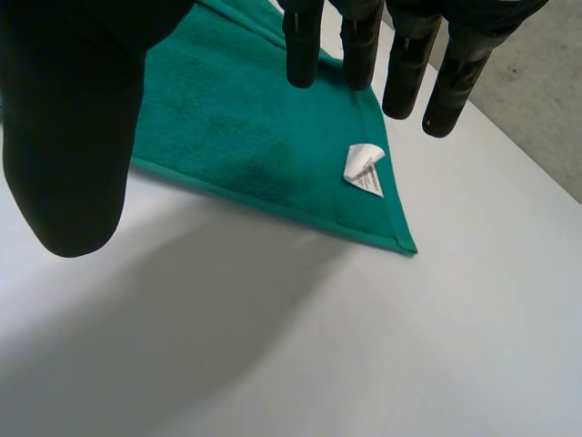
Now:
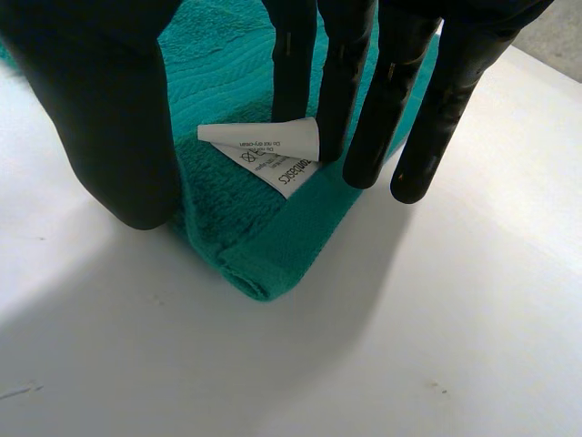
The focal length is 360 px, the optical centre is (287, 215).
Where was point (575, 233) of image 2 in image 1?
out of view
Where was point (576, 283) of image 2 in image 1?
out of view
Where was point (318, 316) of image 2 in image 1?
out of view
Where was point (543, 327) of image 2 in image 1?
out of view
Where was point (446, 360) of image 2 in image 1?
out of view
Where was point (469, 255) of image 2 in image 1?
out of view
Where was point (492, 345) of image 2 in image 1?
out of view
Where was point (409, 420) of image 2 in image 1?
out of view
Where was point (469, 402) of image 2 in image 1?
out of view
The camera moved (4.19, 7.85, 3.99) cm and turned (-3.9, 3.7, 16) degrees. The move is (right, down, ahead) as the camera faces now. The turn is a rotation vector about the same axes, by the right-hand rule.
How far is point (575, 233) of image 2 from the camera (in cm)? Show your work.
Match in image 1: out of view, so can't triangulate
Estimated depth ≈ 23.2 cm
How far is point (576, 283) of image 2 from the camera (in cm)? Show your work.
Match in image 1: out of view, so can't triangulate
Estimated depth ≈ 20.4 cm
